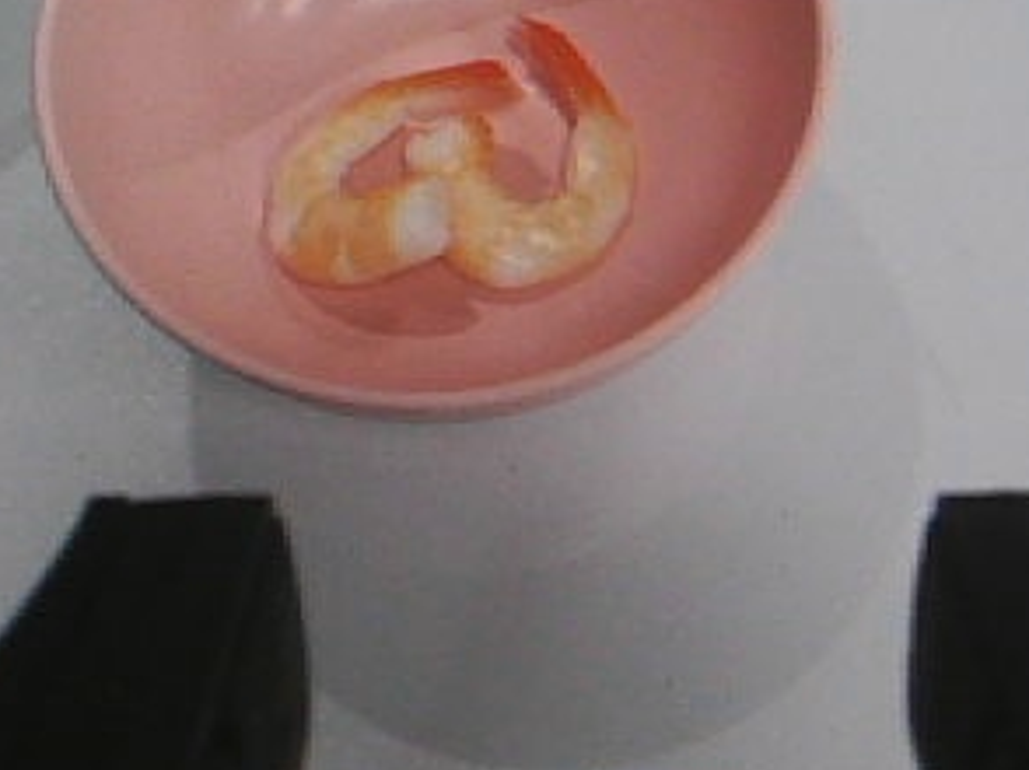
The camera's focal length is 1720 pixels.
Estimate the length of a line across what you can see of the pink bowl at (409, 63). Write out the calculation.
Actual span: about 13.3 cm
Opposite edges: (36, 63), (827, 63)
Span in pixels = 827 - 36 = 791 px
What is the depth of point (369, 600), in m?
0.311
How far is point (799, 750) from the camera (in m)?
0.298
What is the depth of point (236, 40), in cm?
33.3
